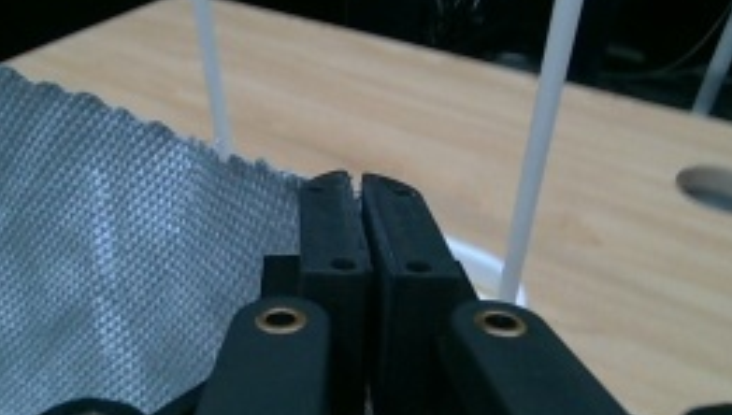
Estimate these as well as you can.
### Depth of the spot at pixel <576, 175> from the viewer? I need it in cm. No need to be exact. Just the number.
38

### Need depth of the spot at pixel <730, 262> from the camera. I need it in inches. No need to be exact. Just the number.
13

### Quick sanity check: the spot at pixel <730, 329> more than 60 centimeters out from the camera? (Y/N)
N

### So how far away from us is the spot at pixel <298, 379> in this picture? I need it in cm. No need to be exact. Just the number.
6

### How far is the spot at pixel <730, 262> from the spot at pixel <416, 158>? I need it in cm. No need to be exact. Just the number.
18

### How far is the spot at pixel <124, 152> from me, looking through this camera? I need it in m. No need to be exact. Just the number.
0.17

